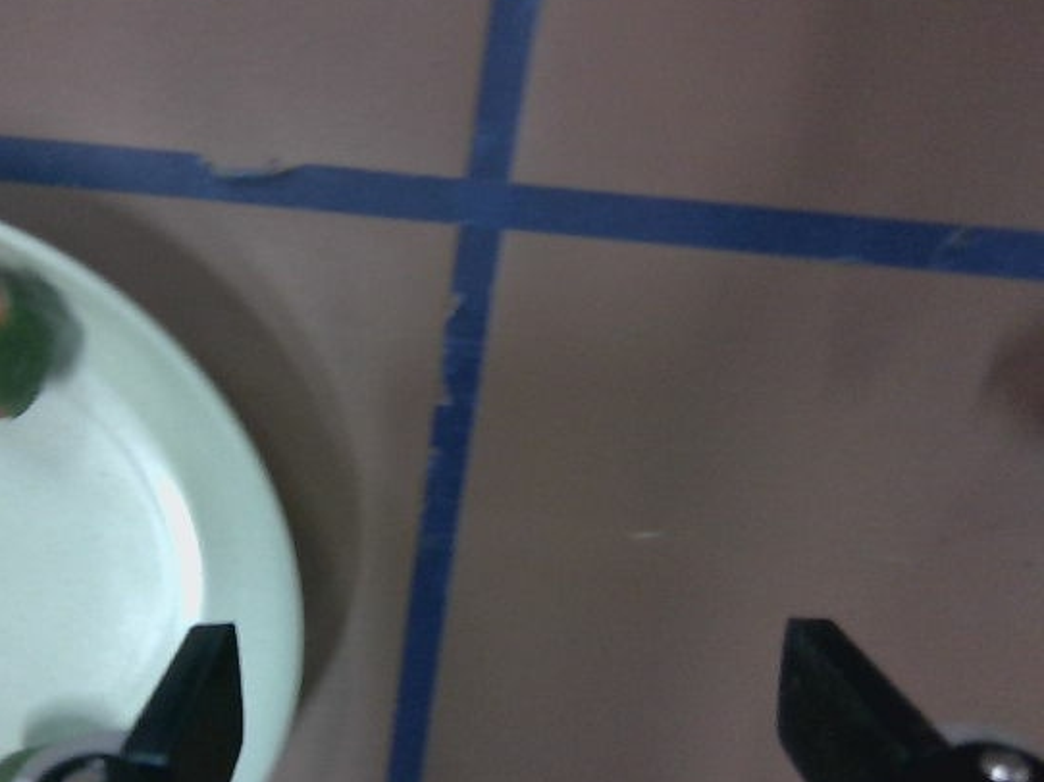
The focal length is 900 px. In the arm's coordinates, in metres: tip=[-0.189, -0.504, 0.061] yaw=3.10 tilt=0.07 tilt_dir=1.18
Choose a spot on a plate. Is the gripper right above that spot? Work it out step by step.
Plate: pixel (14, 573)
Going straight down, the gripper lands at: (501, 521)
Offset right in the picture ≈ -0.123 m
Offset up in the picture ≈ -0.014 m
Picture right, in the arm's axes = (cos(yaw), sin(yaw)) = (cos(3.10), sin(3.10)) = (-0.999, 0.042)
Picture up, in the arm's axes = (-sin(yaw), cos(yaw)) = (-0.042, -0.999)
Move = offset right × picture right + offset up × picture up = -0.123 × (-0.999, 0.042) + (-0.014) × (-0.042, -0.999) = (0.123, 0.009) m
Target = tip + move = (-0.189, -0.504) + (0.123, 0.009) = (-0.066, -0.495) m
Length of the move = √(0.123² + 0.009²) = 0.123 m
Lined up (within 0.02 m)? 0.123 ≥ 0.02, so no
